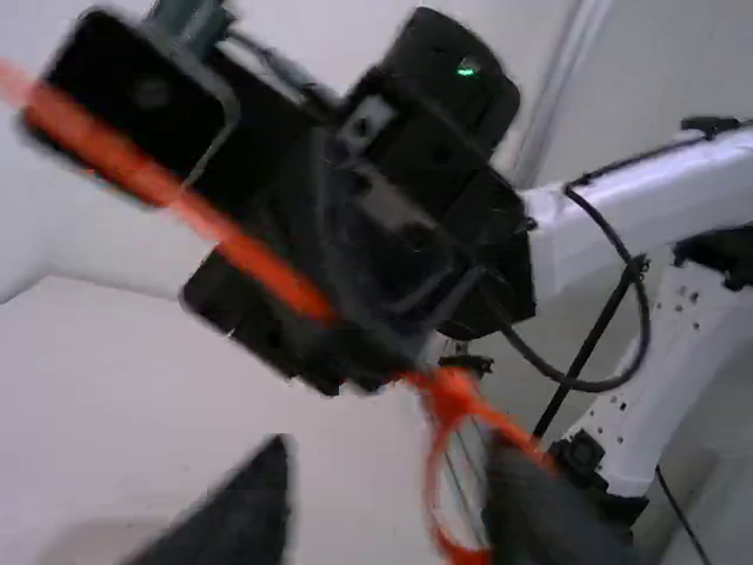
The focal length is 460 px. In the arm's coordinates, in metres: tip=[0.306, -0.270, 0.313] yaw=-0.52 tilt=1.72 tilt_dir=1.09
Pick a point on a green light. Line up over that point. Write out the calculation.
Green light: at (467, 71)
Going straight down, the gripper lands at: (388, 453)
Gap right in the picture ≈ 0.012 m
Gap up in the picture ≈ 0.150 m
Picture right, in the arm's axes = (cos(yaw), sin(yaw)) = (cos(-0.52), sin(-0.52)) = (0.868, -0.497)
Picture up, in the arm's axes = (-sin(yaw), cos(yaw)) = (0.497, 0.868)
Move = gap right × picture right + gap up × picture up = 0.012 × (0.868, -0.497) + 0.150 × (0.497, 0.868) = (0.085, 0.124) m
Target = tip + move = (0.306, -0.270) + (0.085, 0.124) = (0.391, -0.146) m
Length of the move = √(0.085² + 0.124²) = 0.150 m
Lined up before moving (within 0.02 m)? 0.150 ≥ 0.02, so no
